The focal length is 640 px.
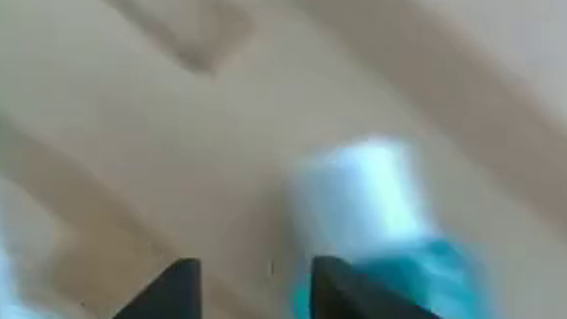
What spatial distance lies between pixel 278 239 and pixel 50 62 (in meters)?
0.065

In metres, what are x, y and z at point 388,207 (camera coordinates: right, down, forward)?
(0.022, 0.010, 0.138)

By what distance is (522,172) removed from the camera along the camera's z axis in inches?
5.81

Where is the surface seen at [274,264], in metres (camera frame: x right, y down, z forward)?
(-0.002, 0.024, 0.144)

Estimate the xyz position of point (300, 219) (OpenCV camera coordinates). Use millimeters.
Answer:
(3, 13, 144)

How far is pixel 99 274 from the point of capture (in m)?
0.141

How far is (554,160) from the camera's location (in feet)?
0.486

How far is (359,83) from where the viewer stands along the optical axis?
0.474 ft

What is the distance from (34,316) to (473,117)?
0.353 feet

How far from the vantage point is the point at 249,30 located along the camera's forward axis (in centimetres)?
14.2

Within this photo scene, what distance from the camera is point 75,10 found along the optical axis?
0.139 meters

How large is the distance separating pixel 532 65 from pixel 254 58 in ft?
0.198

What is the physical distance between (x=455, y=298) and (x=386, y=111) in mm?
42

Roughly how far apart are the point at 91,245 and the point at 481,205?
0.087m

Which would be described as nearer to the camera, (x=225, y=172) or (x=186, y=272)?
(x=186, y=272)

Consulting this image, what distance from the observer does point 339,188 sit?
0.140 metres

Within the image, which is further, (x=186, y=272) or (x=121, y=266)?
(x=121, y=266)

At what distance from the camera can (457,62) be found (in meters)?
0.146

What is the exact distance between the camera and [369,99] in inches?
5.69
